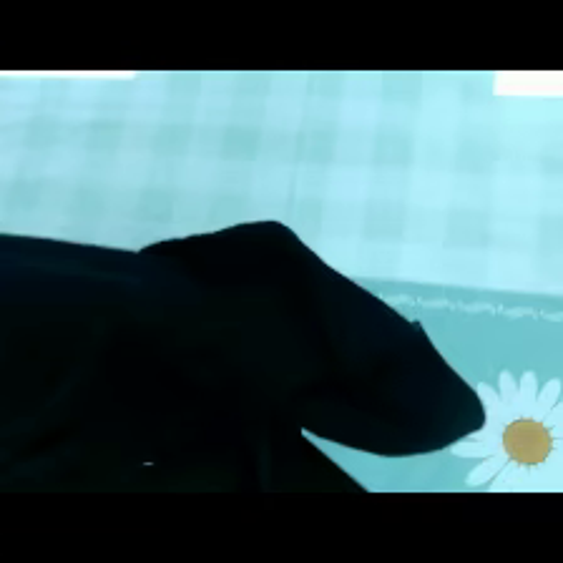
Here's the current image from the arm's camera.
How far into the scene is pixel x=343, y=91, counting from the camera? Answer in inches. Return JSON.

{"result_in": 24}

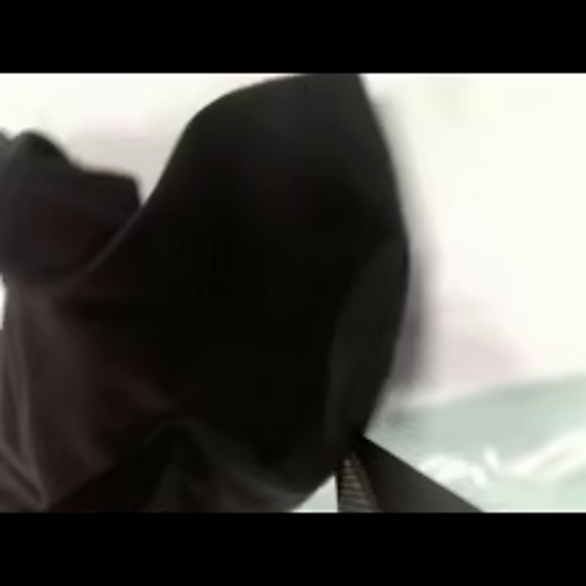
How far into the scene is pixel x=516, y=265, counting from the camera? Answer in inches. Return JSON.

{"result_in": 5}

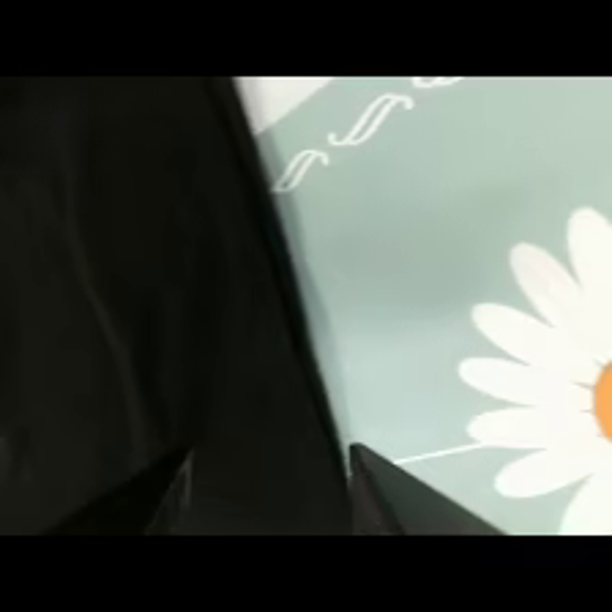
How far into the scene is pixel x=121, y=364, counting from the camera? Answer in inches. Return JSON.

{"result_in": 12}

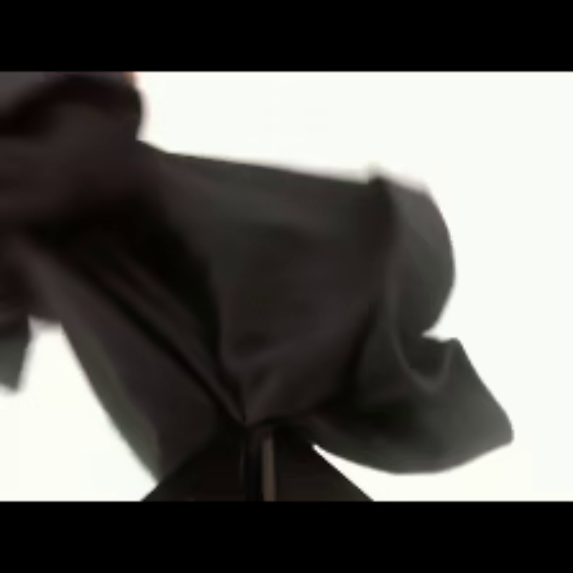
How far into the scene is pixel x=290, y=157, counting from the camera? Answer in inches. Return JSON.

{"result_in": 23}

